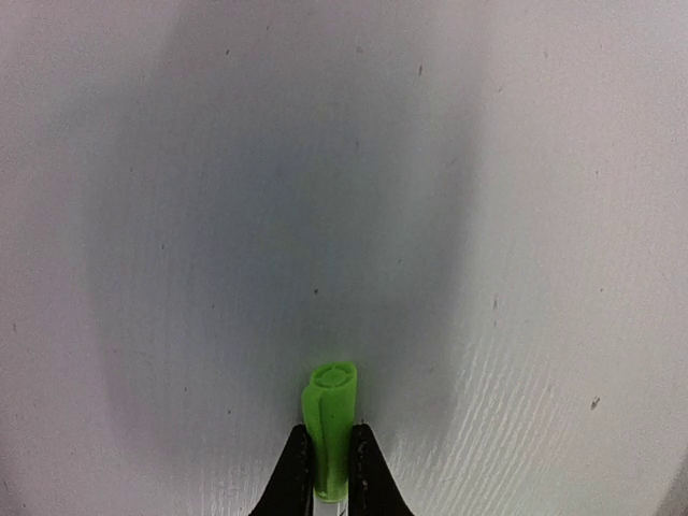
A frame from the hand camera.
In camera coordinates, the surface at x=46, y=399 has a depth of 9cm.
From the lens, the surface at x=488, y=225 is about 9cm away.
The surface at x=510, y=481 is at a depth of 10cm.
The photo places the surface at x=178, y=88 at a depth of 9cm.
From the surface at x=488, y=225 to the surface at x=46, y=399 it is 16cm.
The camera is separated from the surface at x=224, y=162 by 9cm.
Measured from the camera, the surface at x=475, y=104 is 9cm away.
